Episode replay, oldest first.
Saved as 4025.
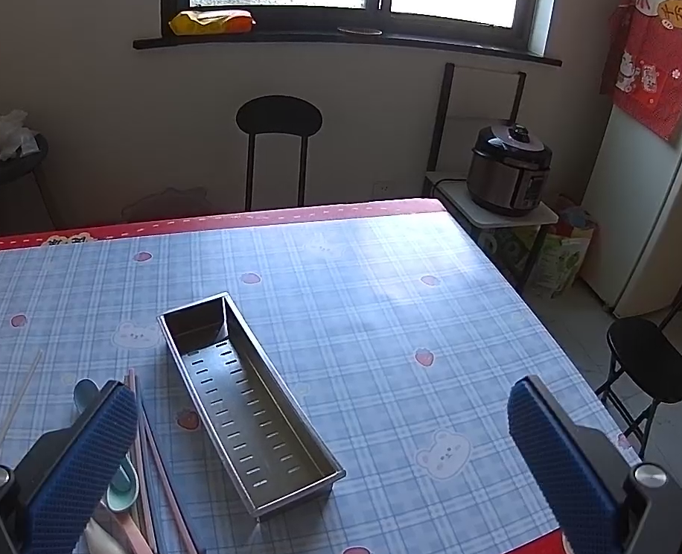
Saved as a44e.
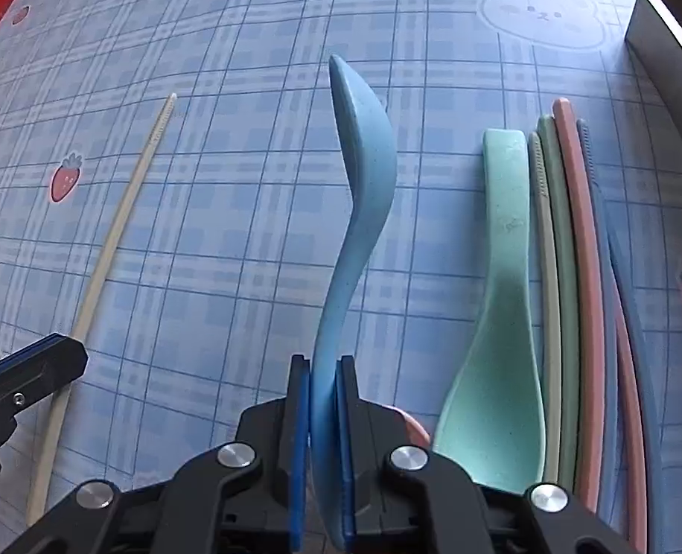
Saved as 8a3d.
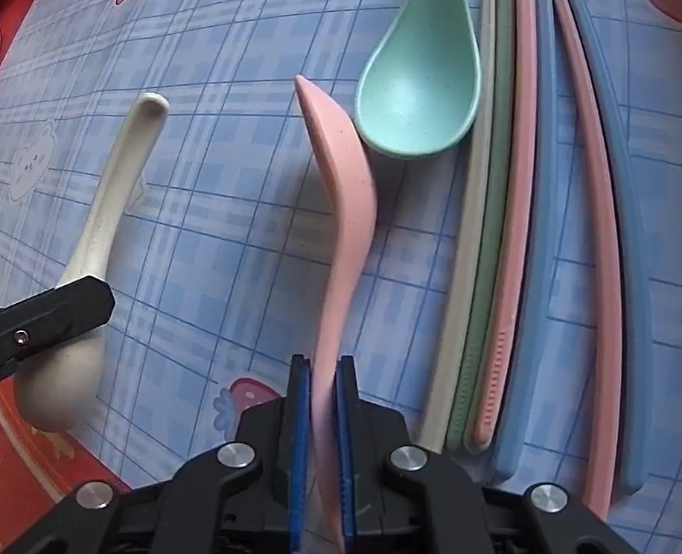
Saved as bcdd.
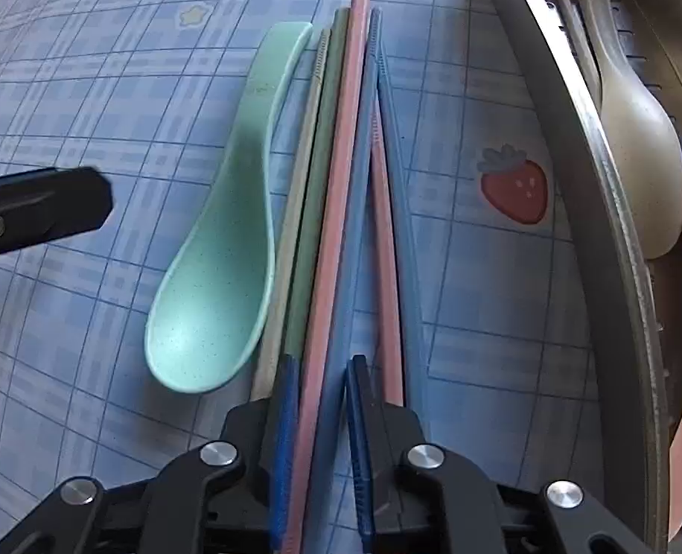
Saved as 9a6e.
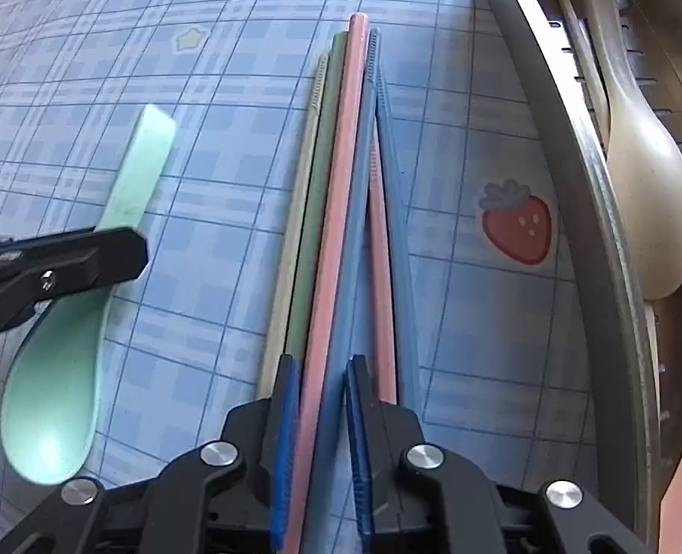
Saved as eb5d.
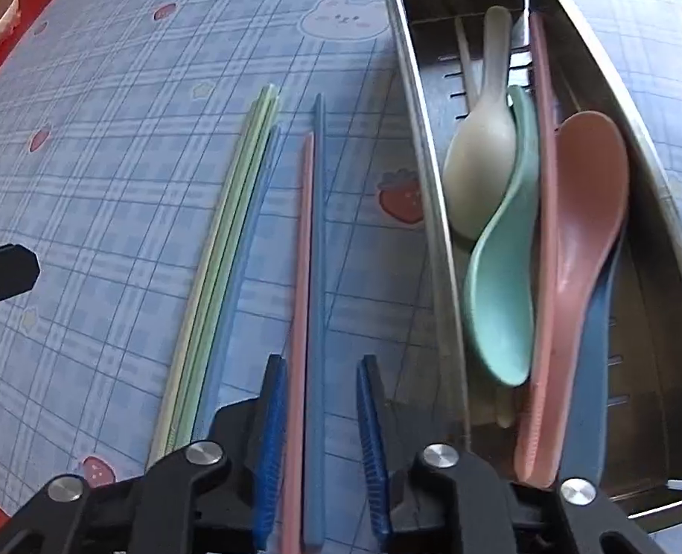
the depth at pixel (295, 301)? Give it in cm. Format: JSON {"value_cm": 20}
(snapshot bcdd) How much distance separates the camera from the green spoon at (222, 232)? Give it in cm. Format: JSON {"value_cm": 14}
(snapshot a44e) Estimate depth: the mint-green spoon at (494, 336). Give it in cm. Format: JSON {"value_cm": 14}
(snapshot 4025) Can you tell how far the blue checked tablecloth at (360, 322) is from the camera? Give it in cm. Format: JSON {"value_cm": 62}
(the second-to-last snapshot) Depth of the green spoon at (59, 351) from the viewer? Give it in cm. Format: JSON {"value_cm": 14}
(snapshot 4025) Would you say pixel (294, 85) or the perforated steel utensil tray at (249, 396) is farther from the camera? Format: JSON {"value": "pixel (294, 85)"}
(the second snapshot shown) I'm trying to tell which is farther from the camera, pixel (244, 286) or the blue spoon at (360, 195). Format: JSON {"value": "pixel (244, 286)"}
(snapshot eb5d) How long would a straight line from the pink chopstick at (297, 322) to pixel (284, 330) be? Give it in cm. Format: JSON {"value_cm": 1}
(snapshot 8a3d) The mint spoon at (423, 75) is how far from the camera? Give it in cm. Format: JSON {"value_cm": 13}
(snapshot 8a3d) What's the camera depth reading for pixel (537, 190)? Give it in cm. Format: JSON {"value_cm": 11}
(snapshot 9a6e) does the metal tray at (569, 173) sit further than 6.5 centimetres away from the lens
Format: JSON {"value": true}
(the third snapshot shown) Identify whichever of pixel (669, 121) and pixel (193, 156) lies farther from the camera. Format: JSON {"value": "pixel (193, 156)"}
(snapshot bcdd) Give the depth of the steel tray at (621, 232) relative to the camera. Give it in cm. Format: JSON {"value_cm": 10}
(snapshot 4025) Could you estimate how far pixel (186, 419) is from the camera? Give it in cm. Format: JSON {"value_cm": 47}
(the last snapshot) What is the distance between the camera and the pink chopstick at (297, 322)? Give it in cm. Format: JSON {"value_cm": 19}
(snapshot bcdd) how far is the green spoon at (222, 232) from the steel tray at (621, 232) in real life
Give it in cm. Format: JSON {"value_cm": 11}
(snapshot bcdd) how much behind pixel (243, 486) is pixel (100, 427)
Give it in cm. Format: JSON {"value_cm": 7}
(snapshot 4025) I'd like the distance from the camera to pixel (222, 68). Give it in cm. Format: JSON {"value_cm": 126}
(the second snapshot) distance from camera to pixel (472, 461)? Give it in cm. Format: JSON {"value_cm": 14}
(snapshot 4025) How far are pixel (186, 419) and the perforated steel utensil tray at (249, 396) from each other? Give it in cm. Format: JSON {"value_cm": 8}
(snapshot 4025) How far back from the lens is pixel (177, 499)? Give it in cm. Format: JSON {"value_cm": 39}
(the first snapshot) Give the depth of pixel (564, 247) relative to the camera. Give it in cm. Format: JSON {"value_cm": 174}
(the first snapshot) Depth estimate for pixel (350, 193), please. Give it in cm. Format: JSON {"value_cm": 170}
